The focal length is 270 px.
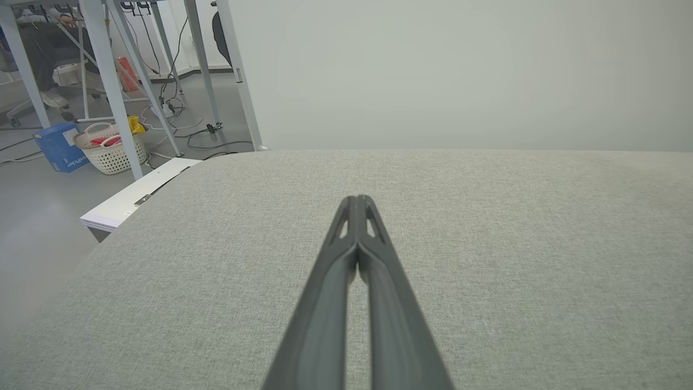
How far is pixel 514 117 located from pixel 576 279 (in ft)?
1.663

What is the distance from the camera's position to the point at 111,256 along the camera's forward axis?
0.298 m

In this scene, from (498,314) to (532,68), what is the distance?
0.573m

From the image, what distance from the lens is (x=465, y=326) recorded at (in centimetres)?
20.6

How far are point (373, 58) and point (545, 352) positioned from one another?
0.585 meters

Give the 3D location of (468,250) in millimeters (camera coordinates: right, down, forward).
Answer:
(122, 66, 263)

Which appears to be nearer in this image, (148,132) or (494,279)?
(494,279)

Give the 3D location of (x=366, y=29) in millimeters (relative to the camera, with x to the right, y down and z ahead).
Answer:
(43, -334, 564)

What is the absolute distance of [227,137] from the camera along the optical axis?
1497 mm

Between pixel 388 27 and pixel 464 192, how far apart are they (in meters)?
0.410

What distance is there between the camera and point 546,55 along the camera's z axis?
0.542 m

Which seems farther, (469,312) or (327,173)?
(327,173)

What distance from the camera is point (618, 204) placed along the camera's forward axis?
30.6cm

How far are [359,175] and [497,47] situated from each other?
43.6 centimetres

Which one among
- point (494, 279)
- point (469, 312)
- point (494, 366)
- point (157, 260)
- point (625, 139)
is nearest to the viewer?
point (494, 366)

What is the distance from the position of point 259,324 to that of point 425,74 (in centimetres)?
58.8

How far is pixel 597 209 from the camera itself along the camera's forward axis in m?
0.299

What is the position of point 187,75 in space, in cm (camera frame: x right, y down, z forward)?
(-164.4, -113.8, 268.9)

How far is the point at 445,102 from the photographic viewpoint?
0.630 m

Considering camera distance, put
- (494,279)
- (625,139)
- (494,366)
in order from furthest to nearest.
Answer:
(625,139) > (494,279) > (494,366)

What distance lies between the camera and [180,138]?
5.017 ft

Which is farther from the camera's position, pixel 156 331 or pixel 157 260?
pixel 157 260

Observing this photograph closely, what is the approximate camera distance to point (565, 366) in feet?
0.586
